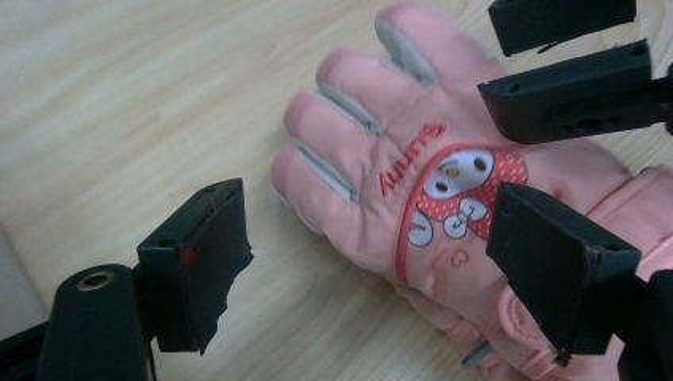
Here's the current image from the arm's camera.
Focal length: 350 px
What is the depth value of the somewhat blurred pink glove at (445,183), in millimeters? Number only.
123

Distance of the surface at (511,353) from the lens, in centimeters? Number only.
11.9

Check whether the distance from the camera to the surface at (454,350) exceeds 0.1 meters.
yes

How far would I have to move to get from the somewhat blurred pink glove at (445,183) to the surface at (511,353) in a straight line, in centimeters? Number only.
6.4

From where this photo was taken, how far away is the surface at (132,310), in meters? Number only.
0.057

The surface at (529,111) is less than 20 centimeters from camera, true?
yes

